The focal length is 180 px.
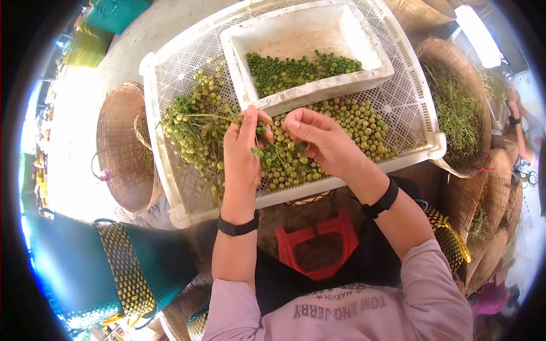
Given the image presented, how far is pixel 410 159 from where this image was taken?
1.178 ft

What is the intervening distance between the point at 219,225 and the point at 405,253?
1.147 ft

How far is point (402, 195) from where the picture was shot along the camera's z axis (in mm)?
245

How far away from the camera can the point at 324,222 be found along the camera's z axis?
803 mm

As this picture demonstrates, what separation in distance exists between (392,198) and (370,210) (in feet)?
0.16

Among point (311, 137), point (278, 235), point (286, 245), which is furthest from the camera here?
point (278, 235)

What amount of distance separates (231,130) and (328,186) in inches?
9.32

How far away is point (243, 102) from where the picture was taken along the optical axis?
0.981 ft

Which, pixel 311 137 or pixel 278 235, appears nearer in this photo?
pixel 311 137

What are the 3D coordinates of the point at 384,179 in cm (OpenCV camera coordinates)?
(15.2, 0.4, 24.3)

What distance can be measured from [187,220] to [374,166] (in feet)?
1.58

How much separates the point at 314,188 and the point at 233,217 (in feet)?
0.64

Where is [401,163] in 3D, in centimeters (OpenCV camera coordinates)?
(27.8, -3.4, 35.7)

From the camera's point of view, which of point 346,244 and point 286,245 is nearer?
point 346,244

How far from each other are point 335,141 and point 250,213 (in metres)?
0.17

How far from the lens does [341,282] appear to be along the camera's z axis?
0.47 metres

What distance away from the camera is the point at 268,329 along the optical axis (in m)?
0.18

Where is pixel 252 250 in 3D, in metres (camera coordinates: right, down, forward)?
(-0.066, 0.139, 0.306)

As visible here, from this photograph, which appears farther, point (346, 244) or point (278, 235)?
point (278, 235)

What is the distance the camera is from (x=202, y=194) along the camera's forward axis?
46.5cm

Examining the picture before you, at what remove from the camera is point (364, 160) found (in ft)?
0.77

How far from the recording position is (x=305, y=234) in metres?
0.83

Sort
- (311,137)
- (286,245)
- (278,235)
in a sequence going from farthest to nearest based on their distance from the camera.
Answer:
1. (278,235)
2. (286,245)
3. (311,137)
